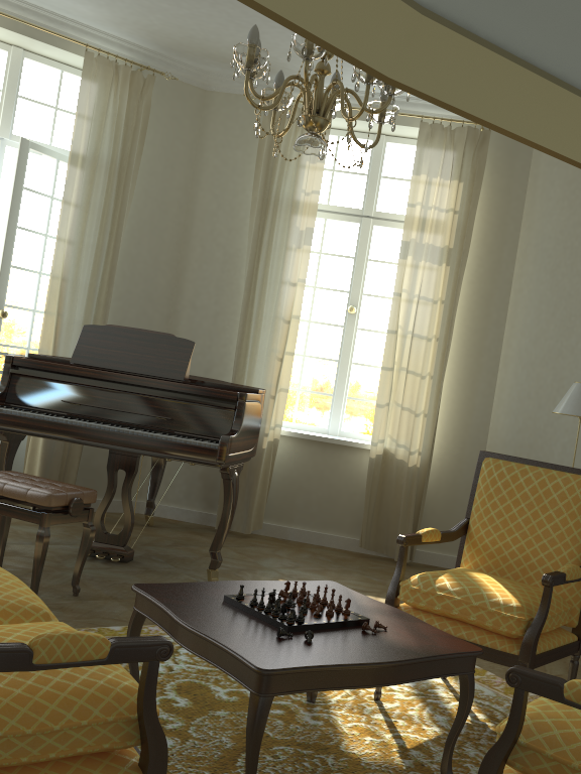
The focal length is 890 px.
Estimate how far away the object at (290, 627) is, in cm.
307.5
